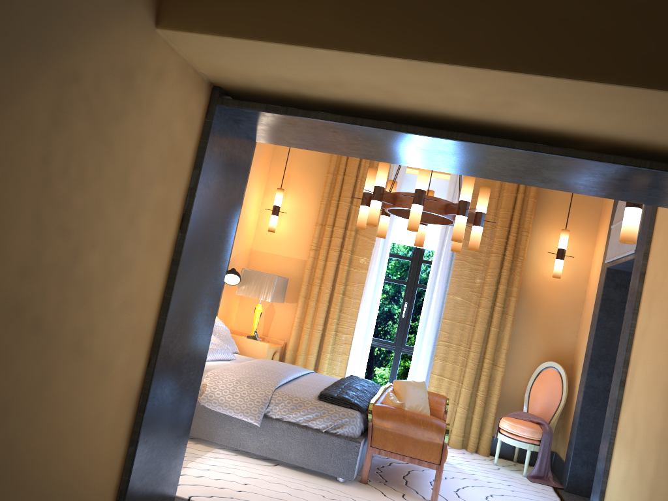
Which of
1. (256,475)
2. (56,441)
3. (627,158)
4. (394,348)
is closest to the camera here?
(56,441)

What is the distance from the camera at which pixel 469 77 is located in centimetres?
206

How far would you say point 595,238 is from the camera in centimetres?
638

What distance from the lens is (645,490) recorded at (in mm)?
3658

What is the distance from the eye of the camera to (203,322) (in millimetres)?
3109

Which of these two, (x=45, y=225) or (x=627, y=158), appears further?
(x=627, y=158)

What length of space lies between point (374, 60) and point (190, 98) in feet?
3.05

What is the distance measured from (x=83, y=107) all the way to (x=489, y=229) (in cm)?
522

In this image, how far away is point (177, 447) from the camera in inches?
122

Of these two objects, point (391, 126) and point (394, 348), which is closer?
point (391, 126)

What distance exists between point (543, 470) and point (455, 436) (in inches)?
37.4

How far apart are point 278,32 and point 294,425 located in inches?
119

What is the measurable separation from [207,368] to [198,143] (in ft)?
8.32

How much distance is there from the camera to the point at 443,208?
460 centimetres

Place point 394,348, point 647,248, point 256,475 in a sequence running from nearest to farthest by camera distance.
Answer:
point 256,475 < point 647,248 < point 394,348

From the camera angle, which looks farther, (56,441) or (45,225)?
(56,441)

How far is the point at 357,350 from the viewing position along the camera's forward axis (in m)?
6.60

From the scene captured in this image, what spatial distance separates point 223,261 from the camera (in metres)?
3.20

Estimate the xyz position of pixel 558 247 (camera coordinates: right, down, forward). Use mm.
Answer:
(2423, -163, 6235)

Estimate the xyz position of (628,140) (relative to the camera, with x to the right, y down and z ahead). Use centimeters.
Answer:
(119, -49, 233)

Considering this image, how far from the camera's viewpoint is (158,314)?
269 centimetres

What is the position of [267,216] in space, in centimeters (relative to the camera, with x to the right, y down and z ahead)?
(-83, -57, 714)

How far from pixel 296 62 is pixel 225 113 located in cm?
72
